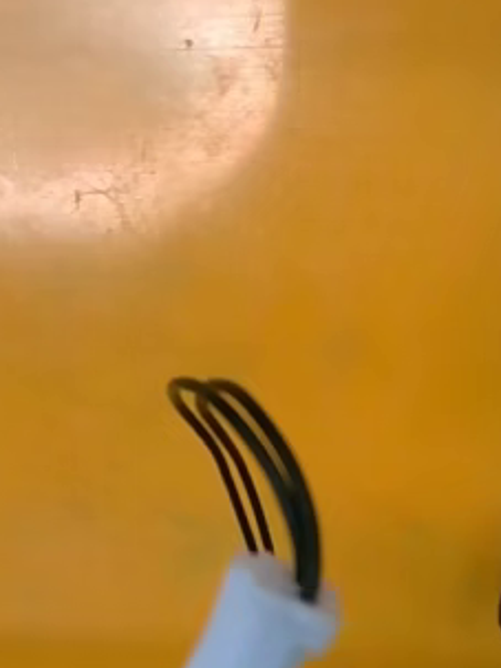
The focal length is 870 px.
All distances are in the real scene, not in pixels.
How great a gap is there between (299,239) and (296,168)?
0.60 inches

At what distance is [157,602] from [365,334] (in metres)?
0.087

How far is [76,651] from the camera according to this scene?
0.223 metres

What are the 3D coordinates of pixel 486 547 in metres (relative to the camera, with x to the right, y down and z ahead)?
(0.057, 0.052, 0.205)

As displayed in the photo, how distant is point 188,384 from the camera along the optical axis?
206 millimetres

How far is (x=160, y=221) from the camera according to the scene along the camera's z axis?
0.657 feet

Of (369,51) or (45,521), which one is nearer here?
(369,51)

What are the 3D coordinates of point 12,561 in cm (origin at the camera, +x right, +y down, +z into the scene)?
(-6.2, 5.9, 22.0)

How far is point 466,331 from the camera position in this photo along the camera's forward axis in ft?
0.644

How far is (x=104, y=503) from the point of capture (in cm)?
21.4

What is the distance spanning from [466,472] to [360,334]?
0.136 feet

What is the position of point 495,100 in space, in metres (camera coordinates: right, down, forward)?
(0.051, -0.049, 0.188)

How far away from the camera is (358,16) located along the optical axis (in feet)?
0.616

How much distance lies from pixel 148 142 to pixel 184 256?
0.026m

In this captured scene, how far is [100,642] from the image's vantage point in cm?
22.2

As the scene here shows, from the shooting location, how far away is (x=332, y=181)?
19.4cm

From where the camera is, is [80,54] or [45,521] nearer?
[80,54]

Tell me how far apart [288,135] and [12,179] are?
0.064 metres

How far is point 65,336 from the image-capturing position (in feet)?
0.681

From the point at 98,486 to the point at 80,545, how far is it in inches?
0.69
